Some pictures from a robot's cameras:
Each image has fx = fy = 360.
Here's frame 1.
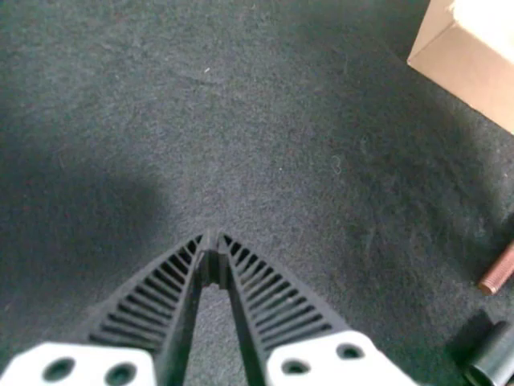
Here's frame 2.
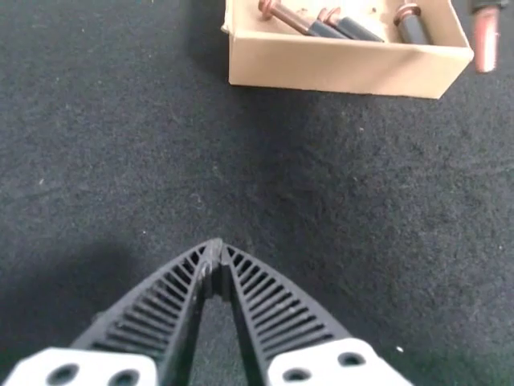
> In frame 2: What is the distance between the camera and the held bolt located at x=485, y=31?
0.170m
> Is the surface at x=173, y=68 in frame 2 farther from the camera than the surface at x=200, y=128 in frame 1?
yes
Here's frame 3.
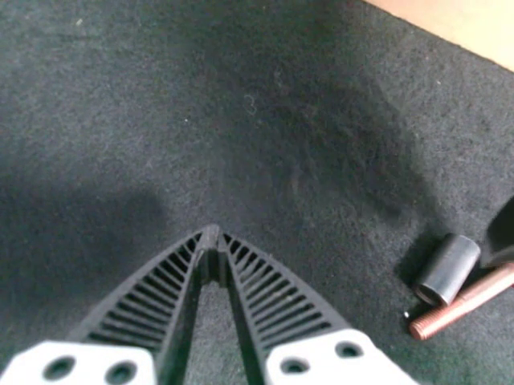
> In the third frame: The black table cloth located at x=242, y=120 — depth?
0.165m
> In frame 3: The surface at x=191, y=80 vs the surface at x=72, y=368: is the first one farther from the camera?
yes
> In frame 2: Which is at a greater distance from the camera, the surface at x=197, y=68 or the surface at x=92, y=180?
the surface at x=197, y=68
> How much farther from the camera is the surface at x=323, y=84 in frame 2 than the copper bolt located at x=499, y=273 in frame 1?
0.051m
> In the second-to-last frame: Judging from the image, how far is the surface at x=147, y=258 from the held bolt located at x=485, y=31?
0.192m
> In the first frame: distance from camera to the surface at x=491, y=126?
0.219m
